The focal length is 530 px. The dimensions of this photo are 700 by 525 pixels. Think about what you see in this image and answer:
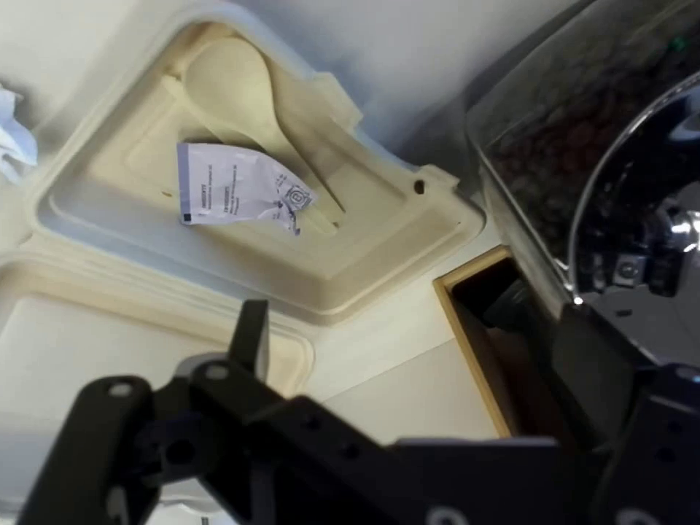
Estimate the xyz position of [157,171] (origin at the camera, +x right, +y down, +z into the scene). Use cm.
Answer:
(-9.8, -4.7, 26.8)

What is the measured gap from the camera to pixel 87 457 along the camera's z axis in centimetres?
8.5

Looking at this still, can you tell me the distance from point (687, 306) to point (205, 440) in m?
0.182

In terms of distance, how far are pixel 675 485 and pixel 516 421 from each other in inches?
13.20

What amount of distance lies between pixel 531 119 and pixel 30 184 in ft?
0.744

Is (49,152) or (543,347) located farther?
(543,347)

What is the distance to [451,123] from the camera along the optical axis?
0.303m

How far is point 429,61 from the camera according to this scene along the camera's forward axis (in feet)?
0.877

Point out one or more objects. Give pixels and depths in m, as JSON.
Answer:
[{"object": "purple packet", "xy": [237, 184], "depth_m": 0.272}, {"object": "pack", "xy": [124, 197], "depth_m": 0.270}]

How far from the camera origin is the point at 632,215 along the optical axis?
20.0cm

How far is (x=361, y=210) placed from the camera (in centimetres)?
33.4

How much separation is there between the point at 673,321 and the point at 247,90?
19.3 cm

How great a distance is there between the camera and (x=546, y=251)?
0.713 ft

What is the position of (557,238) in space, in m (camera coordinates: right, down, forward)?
(0.079, -0.009, 0.212)

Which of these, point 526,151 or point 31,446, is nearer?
point 526,151

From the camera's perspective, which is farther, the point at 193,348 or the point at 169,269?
the point at 193,348

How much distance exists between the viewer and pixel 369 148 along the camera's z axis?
0.253m

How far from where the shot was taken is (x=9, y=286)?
27.2 cm
